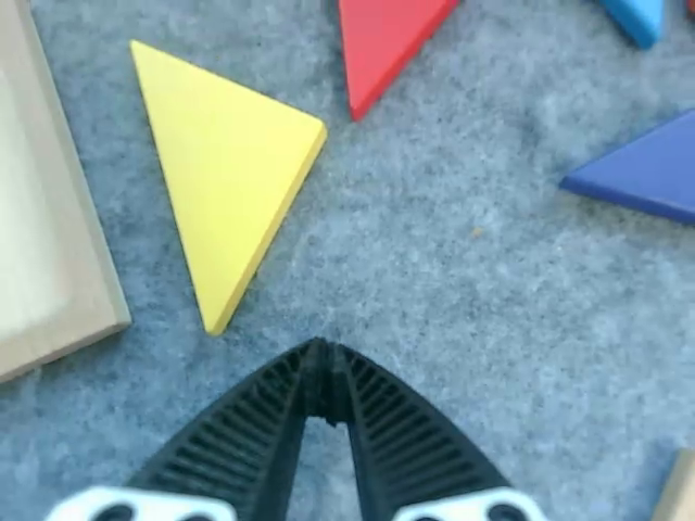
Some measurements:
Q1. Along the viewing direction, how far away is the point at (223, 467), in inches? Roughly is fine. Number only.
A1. 3

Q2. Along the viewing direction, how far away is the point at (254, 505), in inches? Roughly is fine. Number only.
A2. 3

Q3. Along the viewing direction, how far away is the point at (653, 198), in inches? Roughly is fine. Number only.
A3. 5

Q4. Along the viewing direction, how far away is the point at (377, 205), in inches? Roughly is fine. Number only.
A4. 6

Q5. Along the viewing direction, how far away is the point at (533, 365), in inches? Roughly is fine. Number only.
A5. 5

